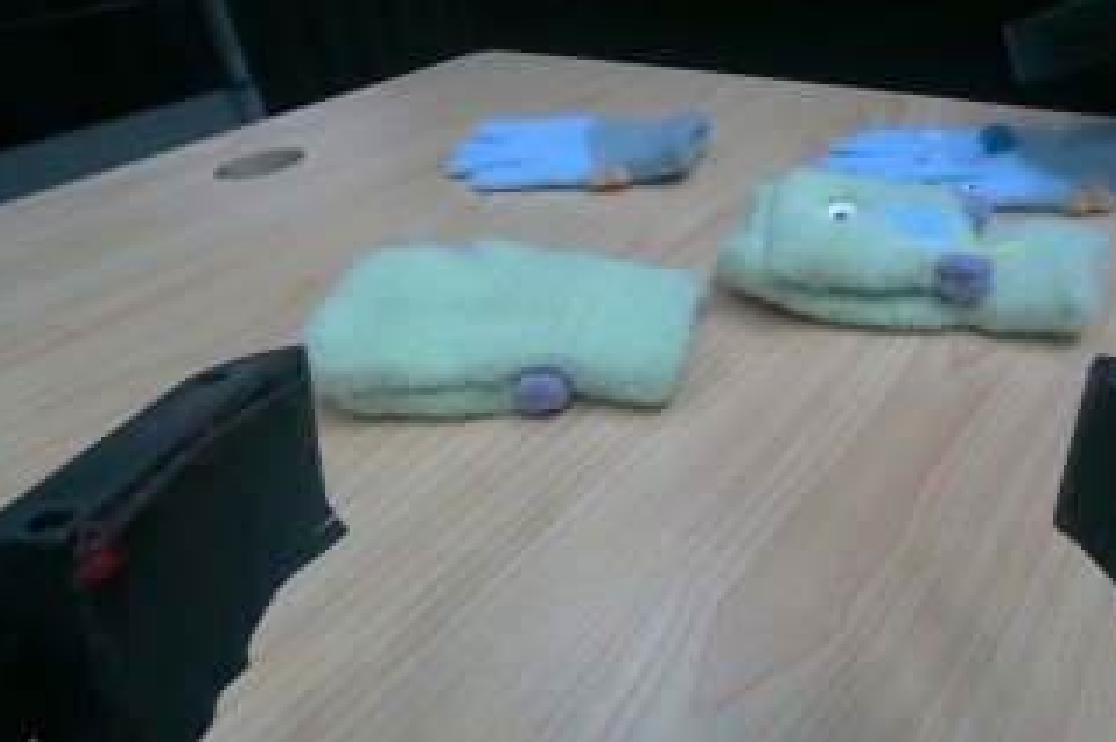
Moving straight at a fixed speed, which of the fuzzy light-blue glove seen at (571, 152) or the green mitten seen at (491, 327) would take the camera more seconds to touch?
A: the fuzzy light-blue glove B: the green mitten
Answer: A
If a cord tied at the lens exactly reached the fuzzy light-blue glove, would it be too short for the green mitten?
A: no B: yes
Answer: A
